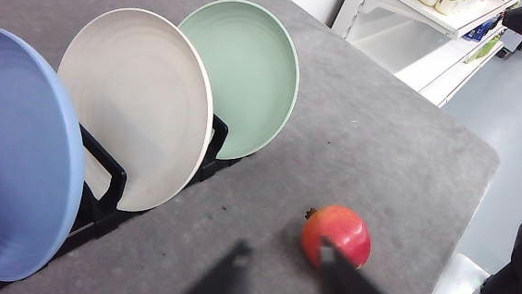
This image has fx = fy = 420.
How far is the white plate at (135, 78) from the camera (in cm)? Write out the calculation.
True size ≈ 19.7 cm
Edge pixels: (105, 13), (183, 187)
Size in pixels = √((183 − 105)² + (187 − 13)²) = 191 px
Depth = focal length × true size ÷ size in pixels = 420 × 19.7 ÷ 191 = 43.3 cm
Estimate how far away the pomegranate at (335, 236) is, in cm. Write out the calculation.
True size ≈ 7.8 cm
Edge pixels: (301, 236), (370, 236)
Size in pixels = 370 − 301 = 69 px
Depth = focal length × true size ÷ size in pixels = 420 × 7.8 ÷ 69 = 47.5 cm
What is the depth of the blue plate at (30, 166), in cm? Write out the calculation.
True size ≈ 17.1 cm
Edge pixels: (30, 46), (30, 274)
Size in pixels = 274 − 46 = 228 px
Depth = focal length × true size ÷ size in pixels = 420 × 17.1 ÷ 228 = 31.5 cm
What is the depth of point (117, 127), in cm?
46.2
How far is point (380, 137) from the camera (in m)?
0.773
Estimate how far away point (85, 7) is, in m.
0.707
